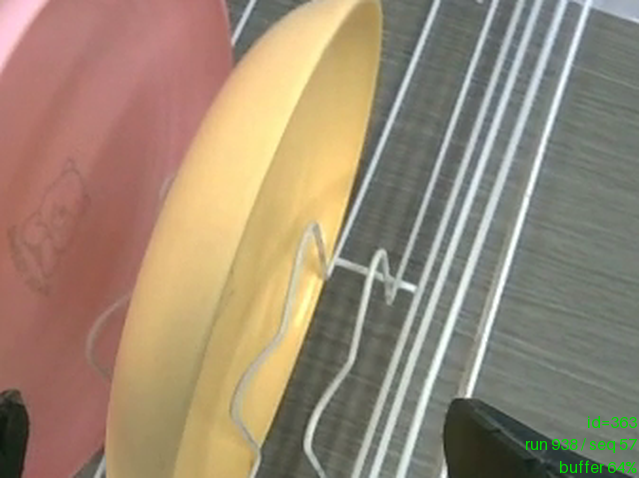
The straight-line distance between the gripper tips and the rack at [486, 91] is 30.9 centimeters.
